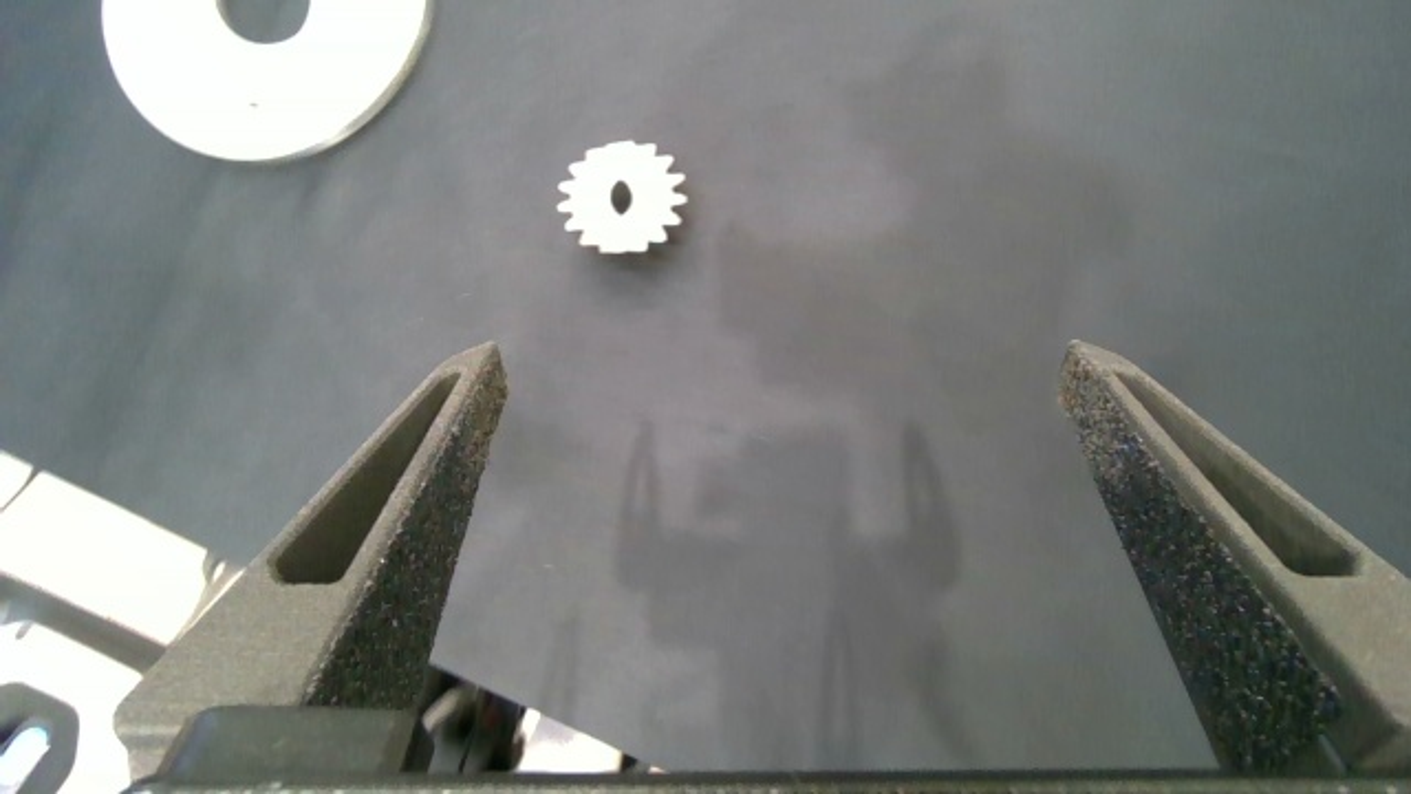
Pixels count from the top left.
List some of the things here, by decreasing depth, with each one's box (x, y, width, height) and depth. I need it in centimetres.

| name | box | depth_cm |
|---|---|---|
| white ring | [101, 0, 329, 161] | 30.1 |
| white plastic gear | [558, 141, 130, 113] | 26.4 |

